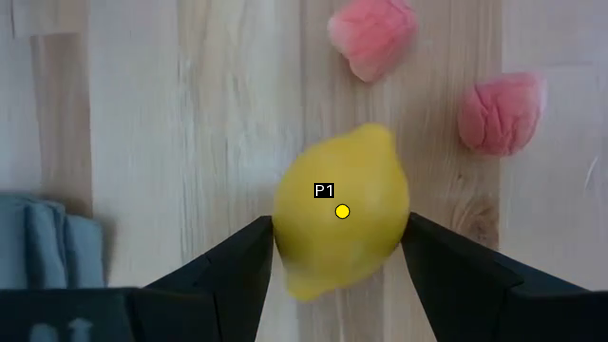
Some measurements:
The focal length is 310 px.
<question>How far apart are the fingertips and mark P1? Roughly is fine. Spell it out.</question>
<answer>Two centimetres</answer>
